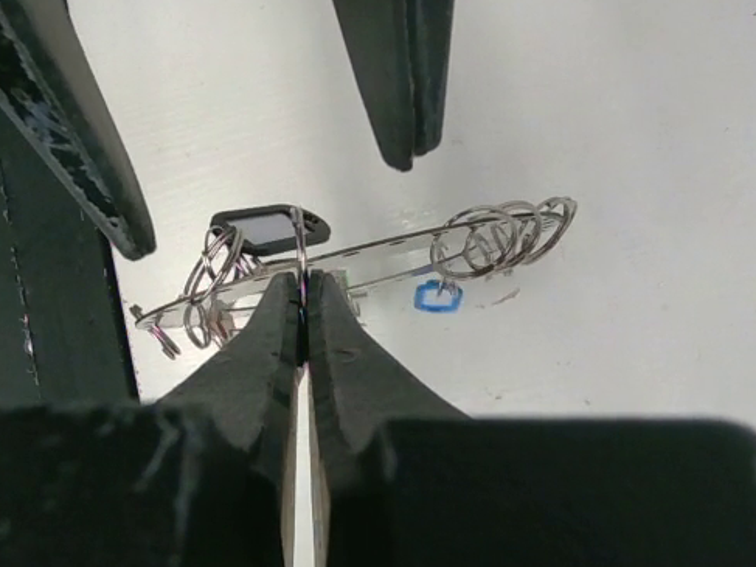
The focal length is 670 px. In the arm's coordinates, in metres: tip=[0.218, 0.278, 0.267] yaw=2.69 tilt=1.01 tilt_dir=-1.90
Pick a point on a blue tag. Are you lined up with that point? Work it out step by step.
Blue tag: pixel (433, 288)
Going straight down, the gripper lands at: (393, 285)
Error right in the picture: about 0.024 m
Error up in the picture: about -0.002 m
Picture right, in the arm's axes = (cos(yaw), sin(yaw)) = (cos(2.69), sin(2.69)) = (-0.900, 0.436)
Picture up, in the arm's axes = (-sin(yaw), cos(yaw)) = (-0.436, -0.900)
Move = error right * picture right + error up * picture up = 0.024 * (-0.900, 0.436) + (-0.002) * (-0.436, -0.900) = (-0.021, 0.012) m
New position = tip + move = (0.218, 0.278) + (-0.021, 0.012) = (0.197, 0.290) m
Length of the move = sqrt((-0.021)^2 + 0.012^2) = 0.024 m
Lined up (within 0.02 m)? 0.024 >= 0.02, so no
